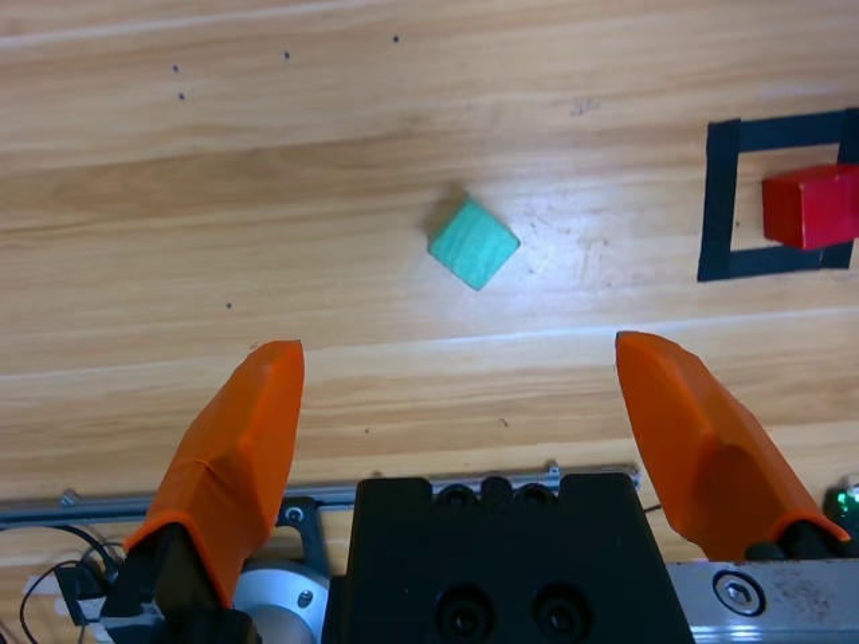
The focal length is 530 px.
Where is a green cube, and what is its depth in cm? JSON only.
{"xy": [471, 243], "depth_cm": 31.4}
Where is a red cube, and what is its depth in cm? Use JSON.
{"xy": [812, 205], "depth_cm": 30.2}
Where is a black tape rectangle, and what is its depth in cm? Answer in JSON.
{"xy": [718, 200], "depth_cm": 34.1}
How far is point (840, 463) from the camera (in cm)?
40.4
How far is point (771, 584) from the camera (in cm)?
6.7
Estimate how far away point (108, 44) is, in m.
0.32
